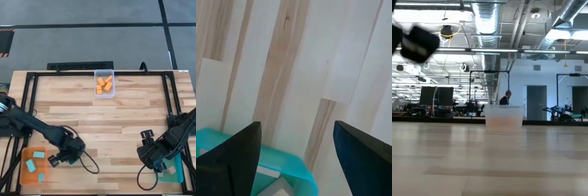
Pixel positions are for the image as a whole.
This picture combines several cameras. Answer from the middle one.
Input: how to center the jaws on the tan block located at 274,186? left or right, up or down, how much
(in cm)
Output: Correction is 1.9 cm to the left and 15.8 cm down.
Input: Range to the tan block located at 274,186 in cm?
Output: Close to 26.1 cm.
